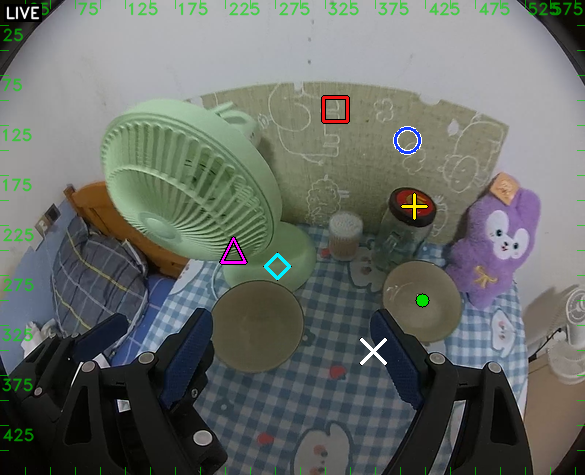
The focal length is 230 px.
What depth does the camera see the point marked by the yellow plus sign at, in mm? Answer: 275
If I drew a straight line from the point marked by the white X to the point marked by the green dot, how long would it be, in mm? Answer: 105
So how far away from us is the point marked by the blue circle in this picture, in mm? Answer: 277
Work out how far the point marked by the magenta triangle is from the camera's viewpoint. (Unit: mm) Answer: 214
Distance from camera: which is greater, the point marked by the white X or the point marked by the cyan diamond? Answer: point marked by the cyan diamond
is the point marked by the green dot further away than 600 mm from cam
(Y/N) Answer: N.
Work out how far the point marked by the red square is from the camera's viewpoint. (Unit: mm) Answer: 280
